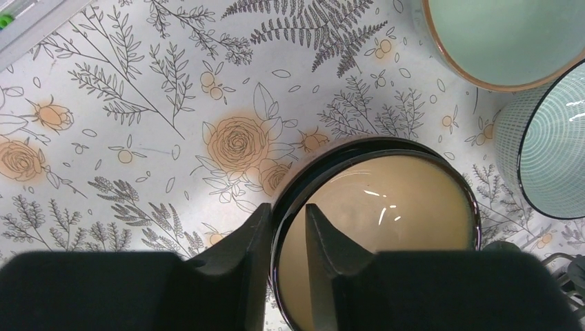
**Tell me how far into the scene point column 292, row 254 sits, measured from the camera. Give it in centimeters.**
Its depth is about 16.3 centimeters.

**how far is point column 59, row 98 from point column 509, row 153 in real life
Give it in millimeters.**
289 millimeters

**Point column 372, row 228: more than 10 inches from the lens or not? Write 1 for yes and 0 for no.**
0

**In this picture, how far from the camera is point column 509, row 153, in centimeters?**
19.1 centimeters or so.

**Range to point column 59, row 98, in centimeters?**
It's roughly 18.4 centimeters from the lens.

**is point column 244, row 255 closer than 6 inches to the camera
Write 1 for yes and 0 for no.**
1

